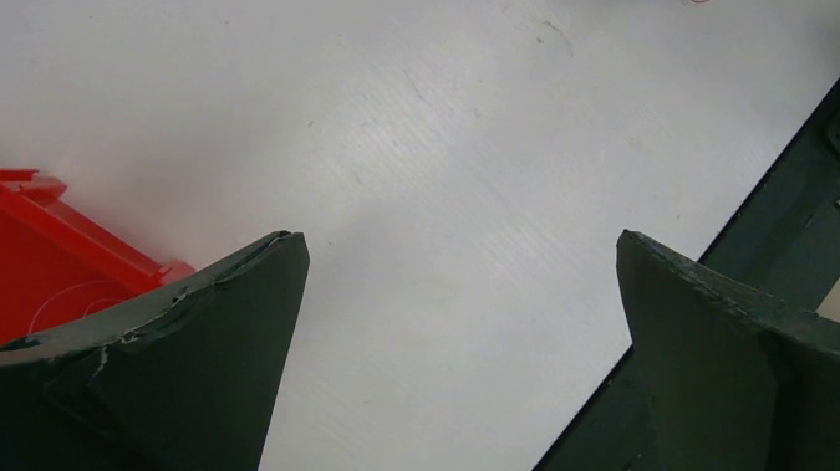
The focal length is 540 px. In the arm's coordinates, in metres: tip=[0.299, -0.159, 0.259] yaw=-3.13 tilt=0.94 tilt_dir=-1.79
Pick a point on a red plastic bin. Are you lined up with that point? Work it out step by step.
Red plastic bin: pixel (30, 266)
Where the gripper would land if it went straight down: (361, 213)
Offset right in the image: about -0.195 m
Offset up in the image: about -0.030 m
Image right, in the arm's axes = (cos(yaw), sin(yaw)) = (cos(-3.13), sin(-3.13)) = (-1.000, -0.012)
Image up, in the arm's axes = (-sin(yaw), cos(yaw)) = (0.012, -1.000)
Move = offset right * image right + offset up * image up = -0.195 * (-1.000, -0.012) + (-0.030) * (0.012, -1.000) = (0.195, 0.032) m
Goal = tip + move = (0.299, -0.159) + (0.195, 0.032) = (0.494, -0.127) m
Length of the move = sqrt(0.195^2 + 0.032^2) = 0.198 m
Lined up (within 0.02 m)? 0.198 >= 0.02, so no
